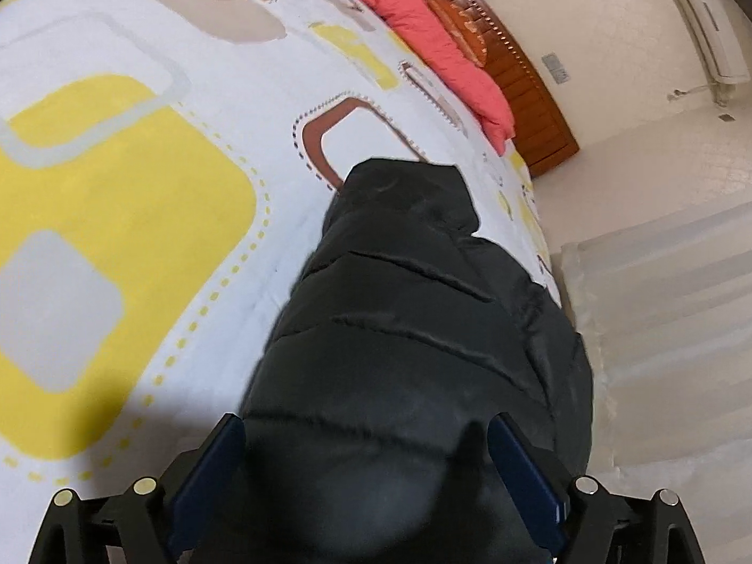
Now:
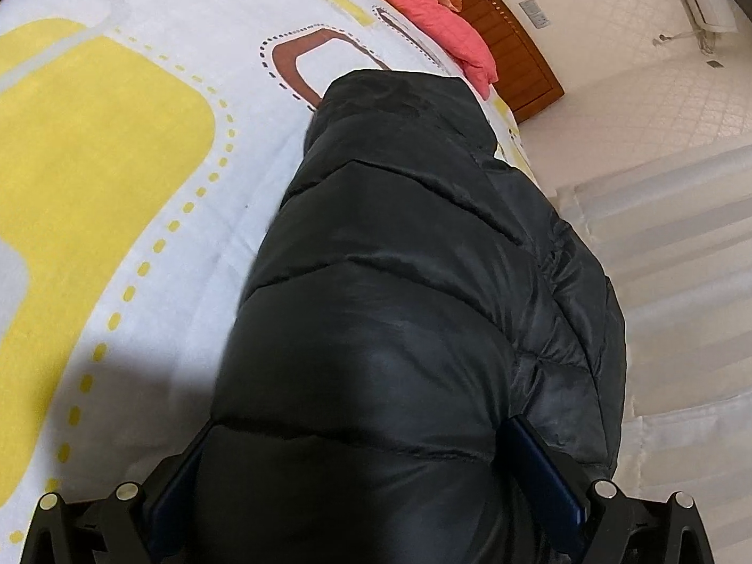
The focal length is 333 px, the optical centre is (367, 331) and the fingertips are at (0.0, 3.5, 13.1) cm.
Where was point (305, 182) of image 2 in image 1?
[320, 263]
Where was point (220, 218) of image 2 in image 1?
[257, 277]
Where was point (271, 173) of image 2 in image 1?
[295, 243]
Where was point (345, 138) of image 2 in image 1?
[351, 229]
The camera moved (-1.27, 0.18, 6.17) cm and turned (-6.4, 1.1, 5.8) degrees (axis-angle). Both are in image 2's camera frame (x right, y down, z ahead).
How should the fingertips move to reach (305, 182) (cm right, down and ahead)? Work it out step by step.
Same point in image 1: (320, 263)
Lens distortion: too large to triangulate
Depth ≈ 12.9 cm
Right of the camera ≈ -2.6 cm
Down from the camera ≈ -6.3 cm
From the fingertips = (right, down, depth) - fingertips = (-2.6, -6.3, 12.9) - (0.0, 3.5, 13.1) = (-2.6, -9.8, -0.2) cm
Is that point where the fingertips would close? no
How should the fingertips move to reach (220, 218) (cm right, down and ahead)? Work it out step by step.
Same point in image 1: (257, 277)
Lens distortion: too large to triangulate
Depth ≈ 12.3 cm
Right of the camera ≈ -6.1 cm
Down from the camera ≈ -4.7 cm
From the fingertips = (right, down, depth) - fingertips = (-6.1, -4.7, 12.3) - (0.0, 3.5, 13.1) = (-6.1, -8.2, -0.8) cm
Is that point where the fingertips would close? no
